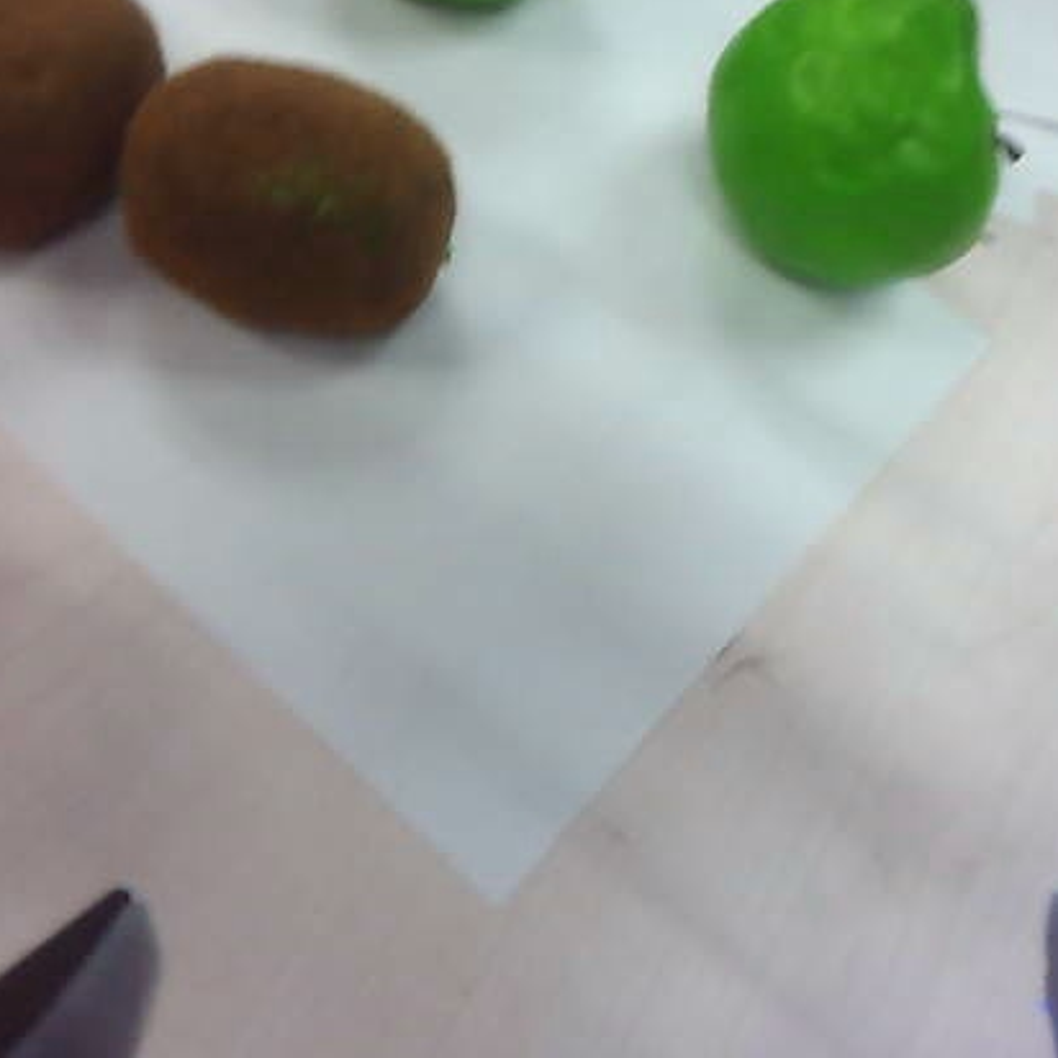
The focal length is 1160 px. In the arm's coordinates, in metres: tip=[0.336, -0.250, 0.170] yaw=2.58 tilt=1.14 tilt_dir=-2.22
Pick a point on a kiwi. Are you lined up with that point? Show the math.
Kiwi: pixel (11, 62)
Where the gripper would land if lowered vertically: below the picture
Error right in the picture ≈ -0.122 m
Error up in the picture ≈ 0.174 m
Picture right, in the arm's axes = (cos(yaw), sin(yaw)) = (cos(2.58), sin(2.58)) = (-0.846, 0.533)
Picture up, in the arm's axes = (-sin(yaw), cos(yaw)) = (-0.533, -0.846)
Move = error right * picture right + error up * picture up = -0.122 * (-0.846, 0.533) + 0.174 * (-0.533, -0.846) = (0.010, -0.212) m
Goal = tip + move = (0.336, -0.250) + (0.010, -0.212) = (0.346, -0.462) m
Distance to move = sqrt(0.010^2 + (-0.212)^2) = 0.212 m
Lined up (within 0.02 m)? 0.212 >= 0.02, so no
